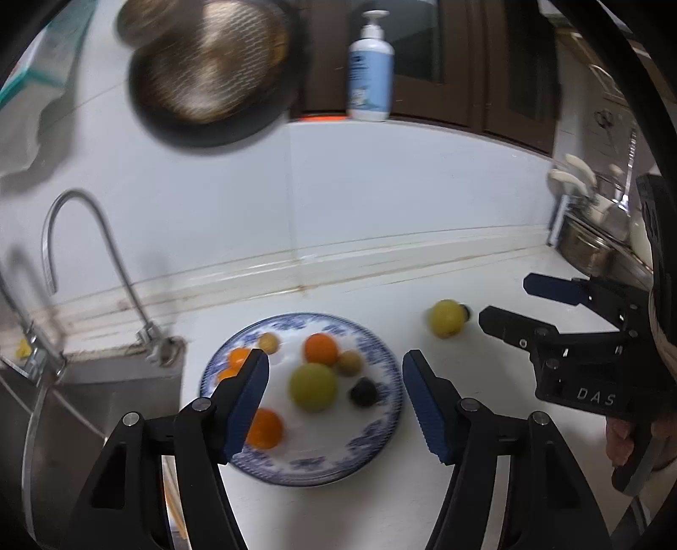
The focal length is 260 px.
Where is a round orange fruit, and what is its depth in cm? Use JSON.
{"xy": [320, 348], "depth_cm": 27.1}
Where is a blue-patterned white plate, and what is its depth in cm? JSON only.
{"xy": [325, 445], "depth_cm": 20.9}
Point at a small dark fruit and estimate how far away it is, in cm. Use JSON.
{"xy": [363, 394], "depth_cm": 23.5}
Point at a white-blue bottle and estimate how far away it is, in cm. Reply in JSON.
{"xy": [377, 65], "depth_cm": 25.3}
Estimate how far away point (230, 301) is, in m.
0.381
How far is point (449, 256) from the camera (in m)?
0.469
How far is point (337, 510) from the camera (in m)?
0.159
